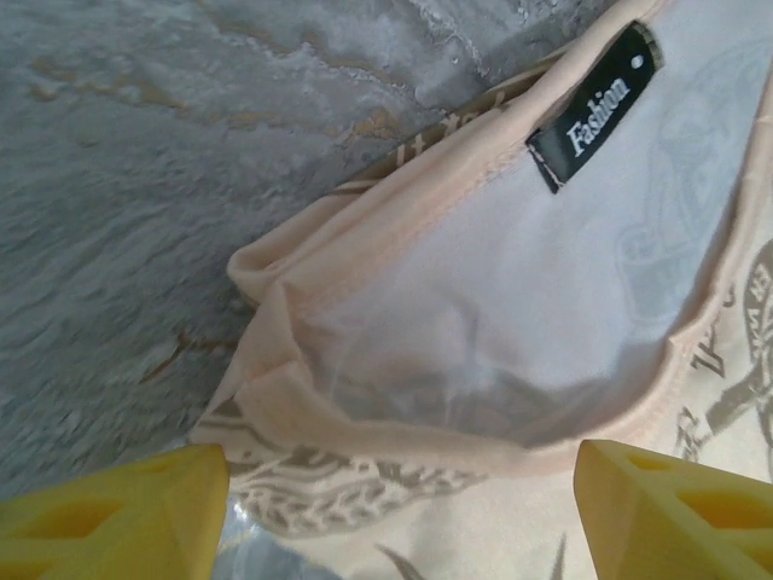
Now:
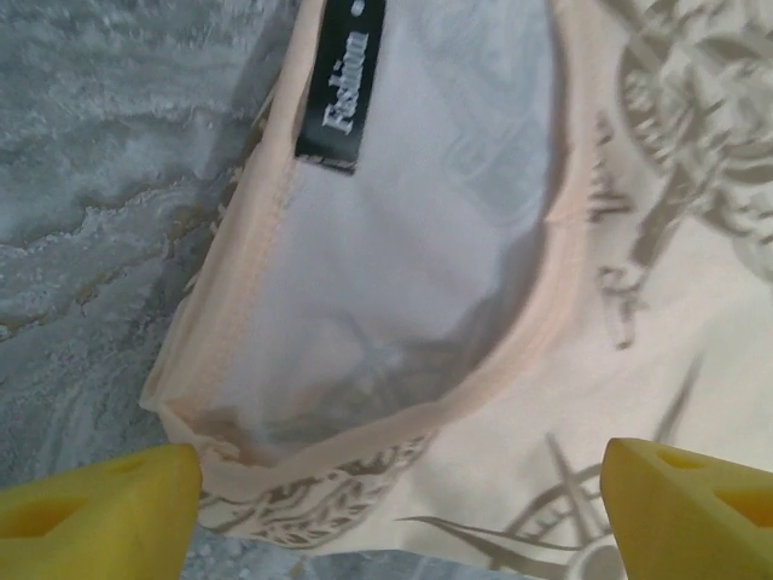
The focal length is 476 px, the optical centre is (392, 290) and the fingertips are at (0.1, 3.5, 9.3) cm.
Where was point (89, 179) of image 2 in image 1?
[327, 19]
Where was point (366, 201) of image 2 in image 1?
[550, 223]
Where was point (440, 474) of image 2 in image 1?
[452, 520]
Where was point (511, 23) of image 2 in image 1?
[723, 162]
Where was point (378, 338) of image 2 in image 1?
[484, 354]
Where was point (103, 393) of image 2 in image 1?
[182, 232]
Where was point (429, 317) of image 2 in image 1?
[539, 362]
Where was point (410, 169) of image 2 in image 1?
[596, 222]
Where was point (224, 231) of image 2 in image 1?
[427, 160]
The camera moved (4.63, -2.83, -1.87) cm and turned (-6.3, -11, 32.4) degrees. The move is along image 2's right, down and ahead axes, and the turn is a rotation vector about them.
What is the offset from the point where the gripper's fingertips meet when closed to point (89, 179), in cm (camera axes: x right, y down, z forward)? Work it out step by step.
In image 1: (327, 19)
Lens distortion: small
Corrected for the turn = (327, 19) rotated by (6.3, 11, -32.4) degrees = (260, 16)
Disparity in x = 260 - 89 = 171 px
Pixels from centre = 260 - 392 = -132 px
Depth = (focal length * move right - pixels from centre * move ahead) / disparity = (476 * 4.63 - (-132) * (-1.87)) / 171 = (2203.88 - 246.84) / 171 = 1957.04 / 171 = 11.4 cm
Right of the camera = (x - centre x) * depth / focal length = (89 - 392) * 11.4 / 476 = -7.3 cm
Down from the camera = (y - centre y) * depth / focal length = (179 - 290) * 11.4 / 476 = -2.7 cm
From the fingertips = (right, down, depth) - fingertips = (-7.3, -2.7, 11.4) - (0.1, 3.5, 9.3) = (-7.4, -6.2, 2.1) cm
If I closed now, would that point be between the fingertips? no
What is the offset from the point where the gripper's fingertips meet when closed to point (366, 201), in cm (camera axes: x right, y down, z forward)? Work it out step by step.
In image 1: (550, 223)
Lens distortion: small
Corrected for the turn = (550, 223) rotated by (6.3, 11, -32.4) degrees = (577, 53)
Disparity in x = 577 - 366 = 211 px
Pixels from centre = 577 - 392 = 185 px
Depth = (focal length * move right - pixels from centre * move ahead) / disparity = (476 * 4.63 - 185 * (-1.87)) / 211 = (2203.88 - (-345.95)) / 211 = 2549.83 / 211 = 12.1 cm
Right of the camera = (x - centre x) * depth / focal length = (366 - 392) * 12.1 / 476 = -0.7 cm
Down from the camera = (y - centre y) * depth / focal length = (201 - 290) * 12.1 / 476 = -2.3 cm
From the fingertips = (right, down, depth) - fingertips = (-0.7, -2.3, 12.1) - (0.1, 3.5, 9.3) = (-0.8, -5.8, 2.8) cm
If I closed now, would that point be between the fingertips? no
